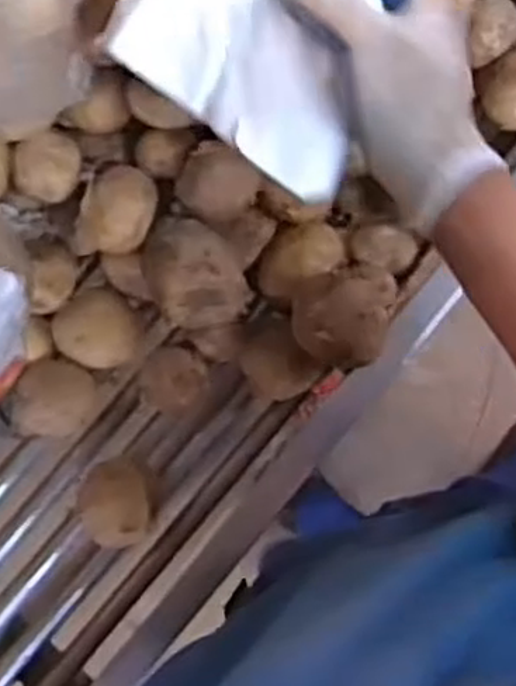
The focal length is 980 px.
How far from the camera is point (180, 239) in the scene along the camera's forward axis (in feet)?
2.173

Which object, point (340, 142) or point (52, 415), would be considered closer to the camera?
point (340, 142)

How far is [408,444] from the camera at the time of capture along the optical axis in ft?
4.655

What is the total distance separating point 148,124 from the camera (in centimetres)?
68.5

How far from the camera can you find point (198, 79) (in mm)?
550

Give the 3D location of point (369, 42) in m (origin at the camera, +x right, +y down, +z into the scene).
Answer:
(0.054, -0.147, 0.473)

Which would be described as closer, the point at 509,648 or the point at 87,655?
the point at 509,648

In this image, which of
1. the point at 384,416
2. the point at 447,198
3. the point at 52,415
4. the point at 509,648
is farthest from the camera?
the point at 384,416

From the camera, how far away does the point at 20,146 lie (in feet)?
2.262

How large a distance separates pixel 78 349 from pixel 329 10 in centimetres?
33.0

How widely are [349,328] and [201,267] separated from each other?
0.106 metres

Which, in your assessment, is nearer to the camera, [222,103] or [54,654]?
[222,103]

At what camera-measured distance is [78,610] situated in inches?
29.40

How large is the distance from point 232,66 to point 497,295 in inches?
7.56

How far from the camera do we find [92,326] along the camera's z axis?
2.344 feet

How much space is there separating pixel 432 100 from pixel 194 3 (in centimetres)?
15.8

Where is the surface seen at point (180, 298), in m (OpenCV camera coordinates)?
(-0.051, -0.030, 0.658)

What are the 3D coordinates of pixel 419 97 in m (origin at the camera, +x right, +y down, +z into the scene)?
(0.079, -0.120, 0.470)

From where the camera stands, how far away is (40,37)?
0.566 metres

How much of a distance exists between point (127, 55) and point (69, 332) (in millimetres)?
233

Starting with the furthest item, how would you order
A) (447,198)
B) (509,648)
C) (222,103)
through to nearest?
1. (222,103)
2. (447,198)
3. (509,648)

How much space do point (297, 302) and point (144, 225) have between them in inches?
4.63

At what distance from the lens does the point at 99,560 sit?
2.453 feet
